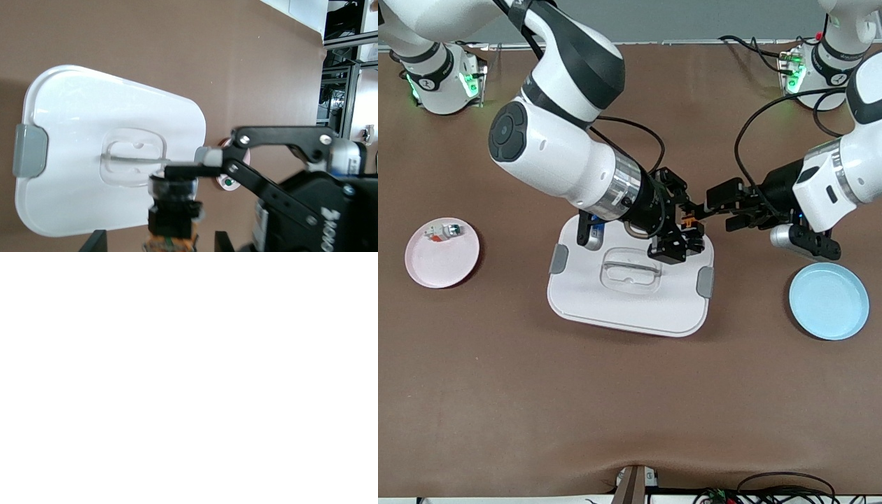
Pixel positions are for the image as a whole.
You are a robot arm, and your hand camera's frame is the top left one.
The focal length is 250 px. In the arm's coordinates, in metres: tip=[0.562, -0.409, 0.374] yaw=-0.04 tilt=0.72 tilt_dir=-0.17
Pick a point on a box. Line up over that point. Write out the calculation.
Box: at (84, 160)
Where the gripper would land: (58, 183)
Error right in the image ≈ 0.037 m
Error up in the image ≈ 0.026 m
Image right, in the arm's axes = (cos(yaw), sin(yaw)) = (cos(-0.04), sin(-0.04)) = (0.999, -0.040)
Image up, in the arm's axes = (-sin(yaw), cos(yaw)) = (0.040, 0.999)
Move = error right · image right + error up · image up = 0.037 · (0.999, -0.040) + 0.026 · (0.040, 0.999) = (0.038, 0.024) m
Goal = tip + move = (0.562, -0.409) + (0.038, 0.024) = (0.600, -0.385) m
Length of the move = √(0.038² + 0.024²) = 0.045 m
Lined up to begin with (within 0.02 m)? 0.045 ≥ 0.02, so no
